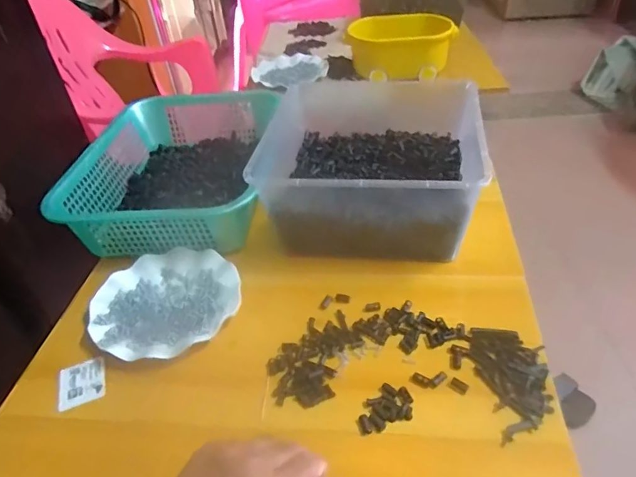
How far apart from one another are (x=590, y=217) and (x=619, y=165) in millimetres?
278

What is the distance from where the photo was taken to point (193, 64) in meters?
1.598

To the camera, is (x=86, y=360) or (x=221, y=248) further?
(x=221, y=248)

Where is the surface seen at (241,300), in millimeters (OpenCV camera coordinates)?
(-95, 77, 613)

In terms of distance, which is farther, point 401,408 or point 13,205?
point 13,205

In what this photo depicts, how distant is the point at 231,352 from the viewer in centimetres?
56.8

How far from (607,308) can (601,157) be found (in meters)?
0.534

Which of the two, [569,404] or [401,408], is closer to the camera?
[401,408]

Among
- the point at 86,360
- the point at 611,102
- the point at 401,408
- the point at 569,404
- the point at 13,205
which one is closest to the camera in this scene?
the point at 401,408

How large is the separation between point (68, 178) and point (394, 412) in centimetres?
56.4

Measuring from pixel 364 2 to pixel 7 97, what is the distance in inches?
34.88

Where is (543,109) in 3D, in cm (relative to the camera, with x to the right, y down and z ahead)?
(95.8, -54.7, 204.6)

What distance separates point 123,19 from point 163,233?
4.314 ft

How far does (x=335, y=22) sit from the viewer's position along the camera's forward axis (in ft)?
4.794

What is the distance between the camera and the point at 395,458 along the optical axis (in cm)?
46.0

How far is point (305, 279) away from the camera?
0.641 metres

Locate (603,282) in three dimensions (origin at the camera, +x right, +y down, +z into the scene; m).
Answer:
(0.798, 0.122, 1.337)

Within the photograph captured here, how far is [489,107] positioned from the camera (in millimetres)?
2079

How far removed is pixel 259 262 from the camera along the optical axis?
2.173 ft

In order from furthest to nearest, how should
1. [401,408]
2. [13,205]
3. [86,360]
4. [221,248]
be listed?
[13,205]
[221,248]
[86,360]
[401,408]

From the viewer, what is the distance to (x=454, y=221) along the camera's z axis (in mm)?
608

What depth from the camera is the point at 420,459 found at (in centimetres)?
45.7

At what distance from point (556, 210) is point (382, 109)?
0.690 meters
